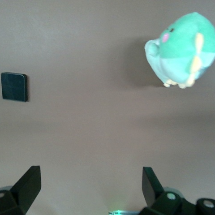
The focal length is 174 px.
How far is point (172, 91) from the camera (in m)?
0.50
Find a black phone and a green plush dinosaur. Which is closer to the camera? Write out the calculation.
Black phone: pixel (14, 87), depth: about 51.9 cm
Green plush dinosaur: pixel (184, 49), depth: about 30.6 cm
Depths: 30.6 < 51.9
Answer: green plush dinosaur
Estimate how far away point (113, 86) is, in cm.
50.9
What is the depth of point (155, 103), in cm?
51.6
